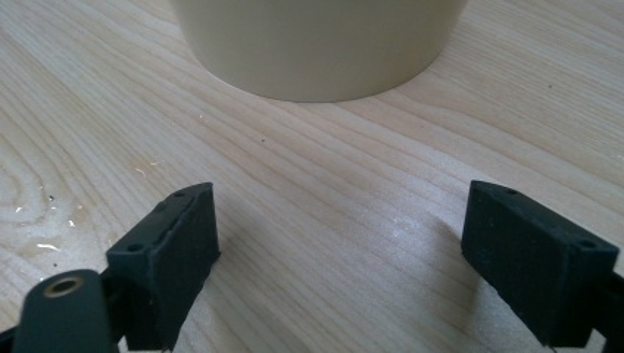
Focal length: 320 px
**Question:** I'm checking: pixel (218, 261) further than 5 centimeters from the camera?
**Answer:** Yes.

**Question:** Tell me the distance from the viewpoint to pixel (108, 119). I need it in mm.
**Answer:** About 129 millimeters.

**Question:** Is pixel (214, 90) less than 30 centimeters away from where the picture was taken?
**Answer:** Yes.

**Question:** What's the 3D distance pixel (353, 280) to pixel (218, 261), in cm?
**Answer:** Estimated: 4.3 centimeters.

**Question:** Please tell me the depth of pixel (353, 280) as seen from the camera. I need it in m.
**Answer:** 0.098 meters or so.

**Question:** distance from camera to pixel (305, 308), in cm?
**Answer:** That's 9.4 centimeters.

